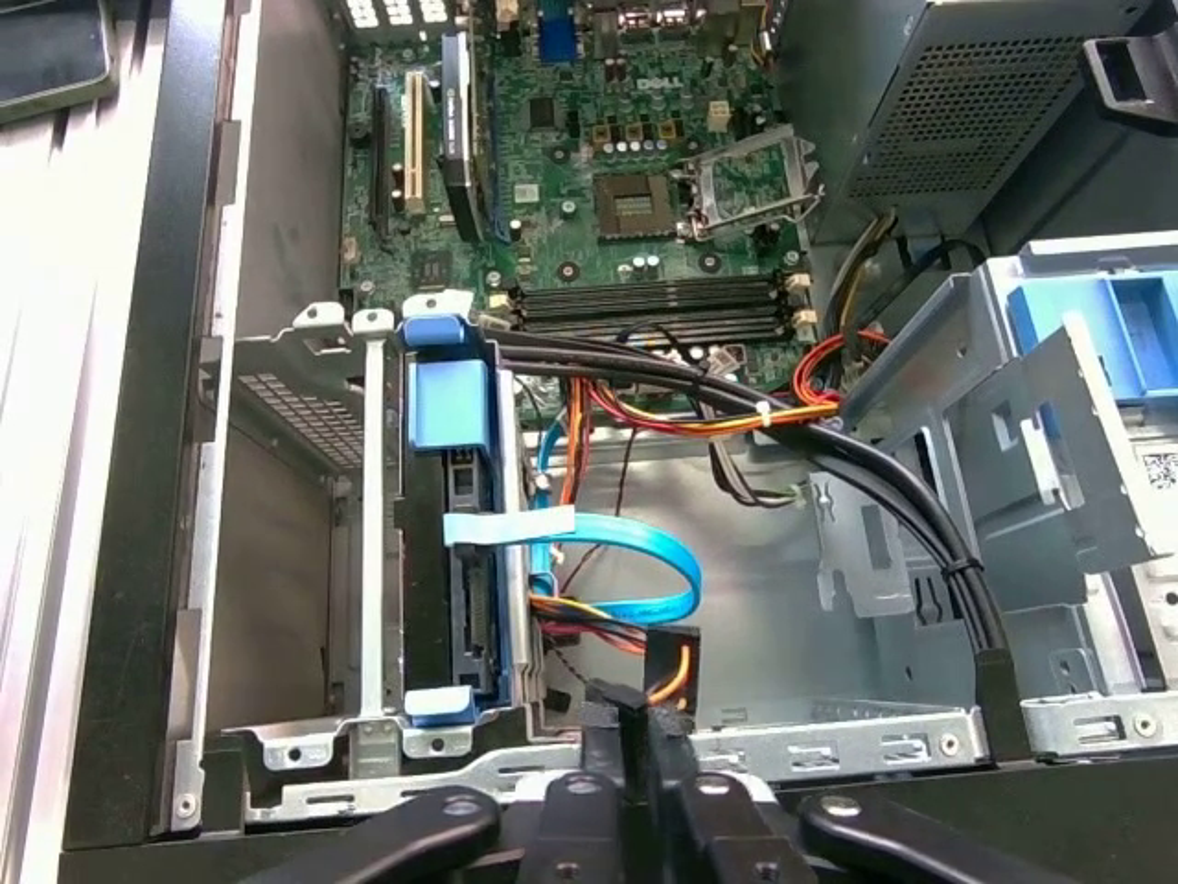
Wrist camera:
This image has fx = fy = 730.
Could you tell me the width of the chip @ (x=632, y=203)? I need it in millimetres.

The chip @ (x=632, y=203): about 41 mm.

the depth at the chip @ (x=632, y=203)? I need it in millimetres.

Somewhere near 394 mm.

